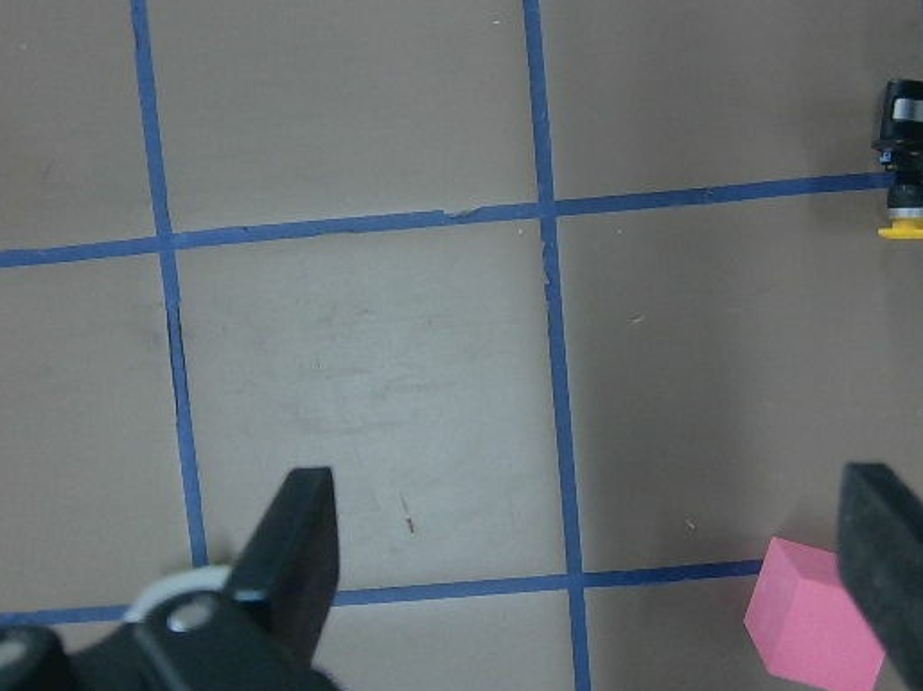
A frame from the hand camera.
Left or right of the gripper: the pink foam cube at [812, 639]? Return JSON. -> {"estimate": "right"}
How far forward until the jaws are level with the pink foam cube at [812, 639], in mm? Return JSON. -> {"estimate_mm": 278}
